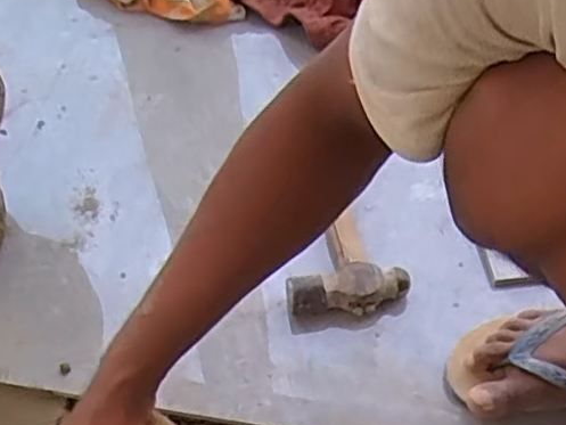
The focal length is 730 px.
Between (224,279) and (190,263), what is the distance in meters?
0.026

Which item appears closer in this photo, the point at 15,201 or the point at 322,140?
the point at 322,140

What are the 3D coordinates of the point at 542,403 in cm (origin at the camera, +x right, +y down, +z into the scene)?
(22.4, 16.5, 61.6)

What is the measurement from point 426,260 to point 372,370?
143 mm

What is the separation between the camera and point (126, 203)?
31.67 inches

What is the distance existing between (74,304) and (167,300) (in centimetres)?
29.2

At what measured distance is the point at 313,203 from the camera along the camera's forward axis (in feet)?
1.578

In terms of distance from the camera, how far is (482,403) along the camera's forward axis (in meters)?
0.616

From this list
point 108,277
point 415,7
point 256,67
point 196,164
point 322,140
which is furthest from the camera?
point 256,67

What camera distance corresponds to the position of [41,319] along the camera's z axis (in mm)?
714

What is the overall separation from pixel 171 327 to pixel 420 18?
0.824 ft

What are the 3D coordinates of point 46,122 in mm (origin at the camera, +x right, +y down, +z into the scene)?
(-284, -104, 907)

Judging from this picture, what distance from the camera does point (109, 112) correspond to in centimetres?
90.5

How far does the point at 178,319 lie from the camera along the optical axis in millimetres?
475

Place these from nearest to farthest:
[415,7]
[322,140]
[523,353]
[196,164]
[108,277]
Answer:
1. [415,7]
2. [322,140]
3. [523,353]
4. [108,277]
5. [196,164]

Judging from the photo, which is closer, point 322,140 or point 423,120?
point 423,120

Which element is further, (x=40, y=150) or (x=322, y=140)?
(x=40, y=150)

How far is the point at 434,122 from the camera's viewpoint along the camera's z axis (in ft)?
1.173

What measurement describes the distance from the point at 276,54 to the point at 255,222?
0.539 m

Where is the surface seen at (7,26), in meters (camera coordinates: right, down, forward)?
(-0.359, -0.236, 1.003)

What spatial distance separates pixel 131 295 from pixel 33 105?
0.317 meters

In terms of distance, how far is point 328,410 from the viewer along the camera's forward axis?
25.14 inches

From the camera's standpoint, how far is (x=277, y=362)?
0.679 meters
